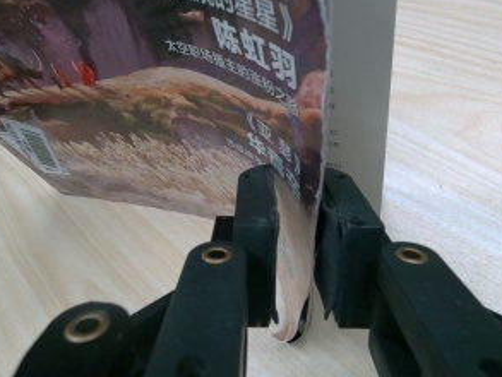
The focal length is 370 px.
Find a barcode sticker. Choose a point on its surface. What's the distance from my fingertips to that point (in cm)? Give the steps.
Where the fingertips would meet: pixel (287, 199), depth ≈ 11.2 cm
Barcode sticker: pixel (23, 136), depth ≈ 17.3 cm
Ahead = object depth - fingertip depth = 17.3 - 11.2 = 6.1 cm
Right of the fingertips ≈ -11.9 cm
Down from the fingertips ≈ -2.5 cm
Total distance = √(ahead² + right² + down²) = √(6.1² + (-11.9)² + (-2.5)²) = 13.6 cm
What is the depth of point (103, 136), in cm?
15.5
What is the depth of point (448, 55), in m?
0.222
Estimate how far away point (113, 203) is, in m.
0.214
